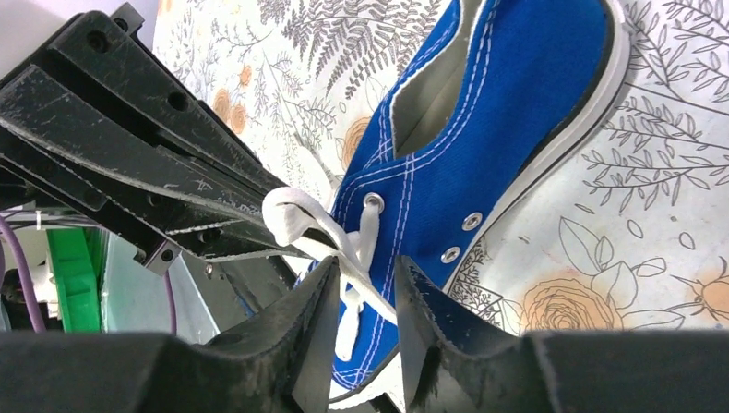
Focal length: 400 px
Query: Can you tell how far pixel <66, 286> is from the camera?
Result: Approx. 813 millimeters
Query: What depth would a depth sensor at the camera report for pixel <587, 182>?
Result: Approx. 156 millimeters
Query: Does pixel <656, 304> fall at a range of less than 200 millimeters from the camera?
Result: Yes
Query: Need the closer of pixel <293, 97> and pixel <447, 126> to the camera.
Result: Pixel <447, 126>
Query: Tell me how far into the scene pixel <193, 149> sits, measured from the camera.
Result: Approx. 153 millimeters
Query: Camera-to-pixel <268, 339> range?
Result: Approx. 72 millimeters
